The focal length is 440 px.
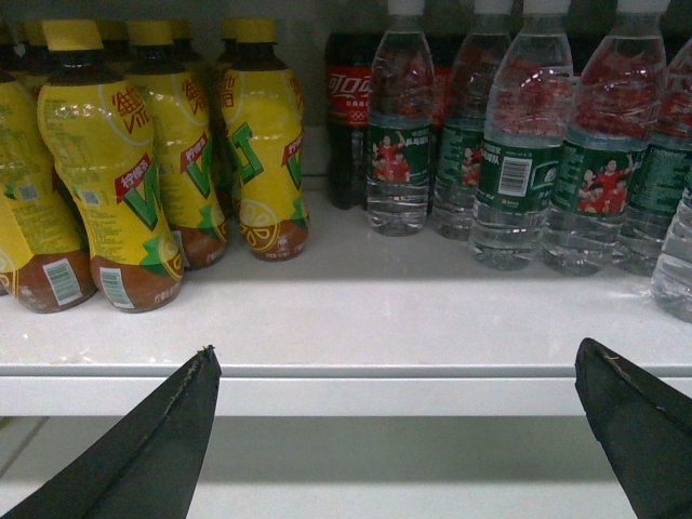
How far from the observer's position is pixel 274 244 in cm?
39.7

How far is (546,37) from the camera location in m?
0.319

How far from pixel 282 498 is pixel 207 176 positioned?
0.349 metres

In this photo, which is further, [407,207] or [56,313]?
[407,207]

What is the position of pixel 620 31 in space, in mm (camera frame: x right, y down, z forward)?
(190, -173, 309)

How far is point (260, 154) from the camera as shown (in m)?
0.353

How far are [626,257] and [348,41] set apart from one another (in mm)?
337

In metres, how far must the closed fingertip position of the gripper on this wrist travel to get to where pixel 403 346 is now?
0.218

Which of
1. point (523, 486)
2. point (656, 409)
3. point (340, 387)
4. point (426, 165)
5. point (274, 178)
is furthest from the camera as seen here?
point (523, 486)

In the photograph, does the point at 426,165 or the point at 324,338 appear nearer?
the point at 324,338

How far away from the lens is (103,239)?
307 millimetres

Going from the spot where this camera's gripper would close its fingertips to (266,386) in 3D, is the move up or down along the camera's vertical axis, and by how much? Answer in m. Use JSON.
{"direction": "down", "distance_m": 0.055}

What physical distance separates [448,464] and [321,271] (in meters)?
0.275

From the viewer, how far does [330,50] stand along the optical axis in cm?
43.7

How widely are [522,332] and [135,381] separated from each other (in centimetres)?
27.8

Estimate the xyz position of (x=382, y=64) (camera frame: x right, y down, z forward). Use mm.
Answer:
(23, -187, 388)

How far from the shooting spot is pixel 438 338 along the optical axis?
0.322m

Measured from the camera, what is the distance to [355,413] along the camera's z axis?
0.964 feet

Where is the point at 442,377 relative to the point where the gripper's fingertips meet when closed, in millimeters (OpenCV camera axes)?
(51, 51, 198)

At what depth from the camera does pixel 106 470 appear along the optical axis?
0.210ft

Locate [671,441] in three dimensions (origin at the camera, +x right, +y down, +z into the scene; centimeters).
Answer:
(5.5, 3.0, 7.4)

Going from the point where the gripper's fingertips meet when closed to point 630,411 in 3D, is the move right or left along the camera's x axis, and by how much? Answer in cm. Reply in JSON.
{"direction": "right", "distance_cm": 4.4}

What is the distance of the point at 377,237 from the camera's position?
0.462m

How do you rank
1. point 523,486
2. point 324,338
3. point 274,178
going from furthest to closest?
1. point 523,486
2. point 274,178
3. point 324,338

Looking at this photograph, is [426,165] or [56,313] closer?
[56,313]

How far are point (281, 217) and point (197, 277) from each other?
0.094m

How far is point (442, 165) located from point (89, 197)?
0.305 m
